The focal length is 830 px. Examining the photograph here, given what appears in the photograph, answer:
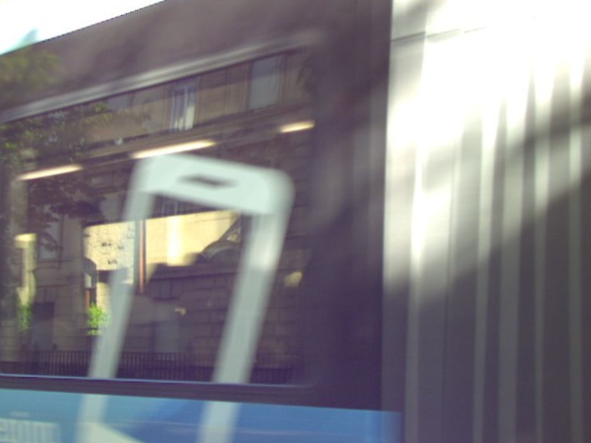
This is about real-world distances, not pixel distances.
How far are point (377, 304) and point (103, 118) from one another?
1443 millimetres

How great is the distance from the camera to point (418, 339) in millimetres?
2585

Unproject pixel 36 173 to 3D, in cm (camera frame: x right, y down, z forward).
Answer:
(-207, -38, 650)

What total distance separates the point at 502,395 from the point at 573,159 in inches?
26.4

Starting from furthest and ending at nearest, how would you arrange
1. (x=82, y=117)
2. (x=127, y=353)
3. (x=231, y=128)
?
(x=231, y=128) → (x=82, y=117) → (x=127, y=353)

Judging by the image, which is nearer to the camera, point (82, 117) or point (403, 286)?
point (403, 286)

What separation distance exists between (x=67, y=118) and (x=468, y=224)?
1810 millimetres

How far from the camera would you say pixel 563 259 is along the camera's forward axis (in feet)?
7.99

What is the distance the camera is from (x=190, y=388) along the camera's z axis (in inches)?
121

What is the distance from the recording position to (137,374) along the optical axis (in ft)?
10.5

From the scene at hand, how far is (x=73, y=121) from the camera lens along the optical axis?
135 inches

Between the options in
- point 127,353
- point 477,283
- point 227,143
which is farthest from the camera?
point 227,143

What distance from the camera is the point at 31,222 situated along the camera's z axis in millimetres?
7435

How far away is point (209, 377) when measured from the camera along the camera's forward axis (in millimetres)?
2986

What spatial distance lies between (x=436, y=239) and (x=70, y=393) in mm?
1675

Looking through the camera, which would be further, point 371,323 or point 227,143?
point 227,143

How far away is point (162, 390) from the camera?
311 cm

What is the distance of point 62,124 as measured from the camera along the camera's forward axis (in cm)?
360

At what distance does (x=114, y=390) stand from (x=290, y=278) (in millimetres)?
856

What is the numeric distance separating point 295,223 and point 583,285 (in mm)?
960

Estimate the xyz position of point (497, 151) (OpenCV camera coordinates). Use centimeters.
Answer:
(59, -19, 262)

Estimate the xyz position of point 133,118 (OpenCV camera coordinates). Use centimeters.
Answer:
(-70, -42, 354)
